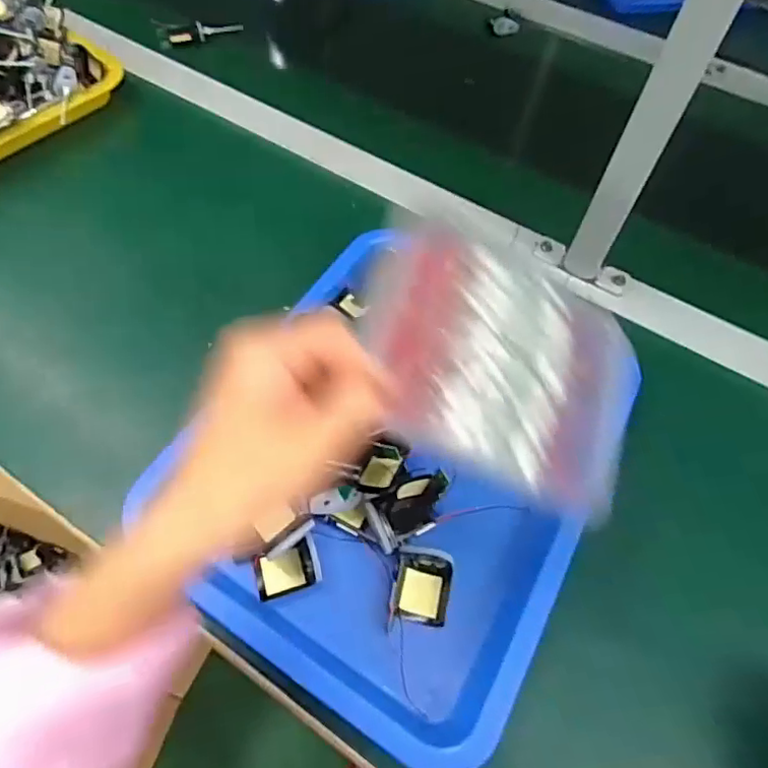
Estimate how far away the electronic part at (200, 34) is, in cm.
77.1
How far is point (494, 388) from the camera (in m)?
0.301
